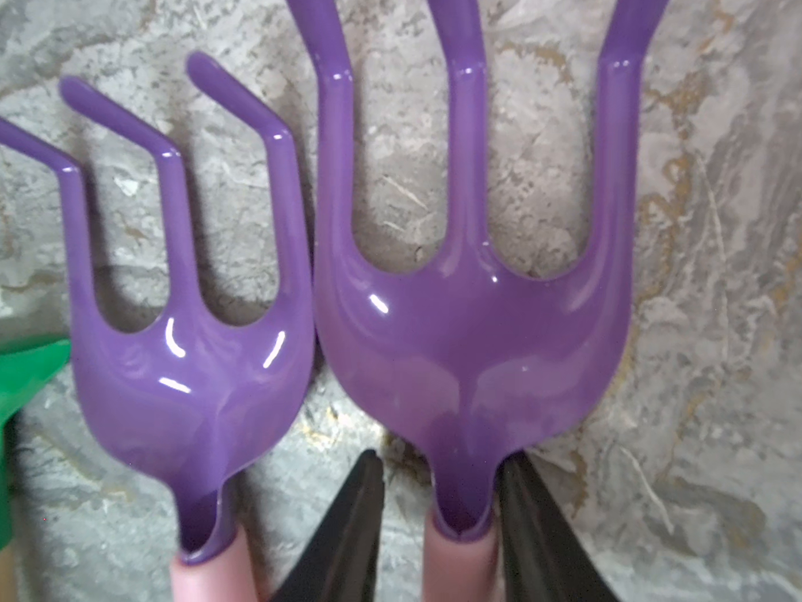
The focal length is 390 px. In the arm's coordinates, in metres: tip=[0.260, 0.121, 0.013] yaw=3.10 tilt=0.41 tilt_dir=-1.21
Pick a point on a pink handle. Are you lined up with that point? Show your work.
Pink handle: at (461, 572)
Going straight down, the gripper lands at: (447, 471)
Offset right in the picture ≈ 0.006 m
Offset up in the picture ≈ -0.013 m
Picture right, in the arm's axes = (cos(yaw), sin(yaw)) = (cos(3.10), sin(3.10)) = (-0.999, 0.042)
Picture up, in the arm's axes = (-sin(yaw), cos(yaw)) = (-0.042, -0.999)
Move = offset right × picture right + offset up × picture up = 0.006 × (-0.999, 0.042) + (-0.013) × (-0.042, -0.999) = (-0.005, 0.013) m
New position = tip + move = (0.260, 0.121) + (-0.005, 0.013) = (0.255, 0.134) m
Distance to move = √((-0.005)² + 0.013²) = 0.014 m
Lined up (within 0.02 m)? 0.014 < 0.02, so yes
